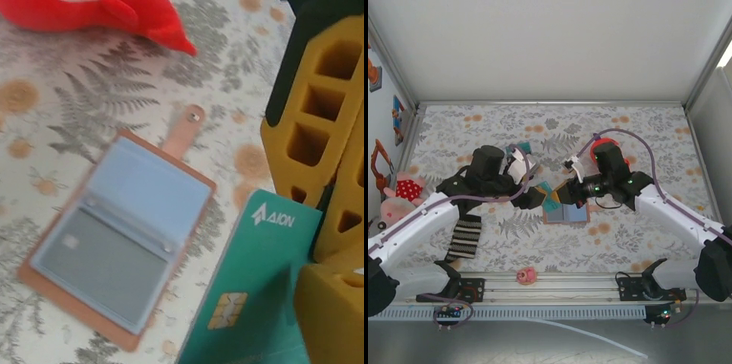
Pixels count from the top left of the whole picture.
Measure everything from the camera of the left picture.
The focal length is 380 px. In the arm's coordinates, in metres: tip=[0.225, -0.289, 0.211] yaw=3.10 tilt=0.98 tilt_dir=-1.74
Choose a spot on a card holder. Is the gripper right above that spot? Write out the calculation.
Card holder: at (121, 242)
Where the gripper would land: (92, 335)
Gap right in the picture ≈ 0.020 m
Gap up in the picture ≈ 0.068 m
Picture right, in the arm's axes = (cos(yaw), sin(yaw)) = (cos(3.10), sin(3.10)) = (-0.999, 0.042)
Picture up, in the arm's axes = (-sin(yaw), cos(yaw)) = (-0.042, -0.999)
Move = gap right × picture right + gap up × picture up = 0.020 × (-0.999, 0.042) + 0.068 × (-0.042, -0.999) = (-0.023, -0.067) m
New position = tip + move = (0.225, -0.289) + (-0.023, -0.067) = (0.202, -0.356) m
Distance to move = √((-0.023)² + (-0.067)²) = 0.071 m
Lined up (within 0.02 m)? 0.071 ≥ 0.02, so no
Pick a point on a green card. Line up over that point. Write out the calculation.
Green card: at (254, 299)
Where the gripper would land: (92, 335)
Gap right in the picture ≈ 0.025 m
Gap up in the picture ≈ -0.004 m
Picture right, in the arm's axes = (cos(yaw), sin(yaw)) = (cos(3.10), sin(3.10)) = (-0.999, 0.042)
Picture up, in the arm's axes = (-sin(yaw), cos(yaw)) = (-0.042, -0.999)
Move = gap right × picture right + gap up × picture up = 0.025 × (-0.999, 0.042) + (-0.004) × (-0.042, -0.999) = (-0.025, 0.005) m
New position = tip + move = (0.225, -0.289) + (-0.025, 0.005) = (0.200, -0.284) m
Distance to move = √((-0.025)² + 0.005²) = 0.025 m
Already lined up (within 0.02 m)? 0.025 ≥ 0.02, so no
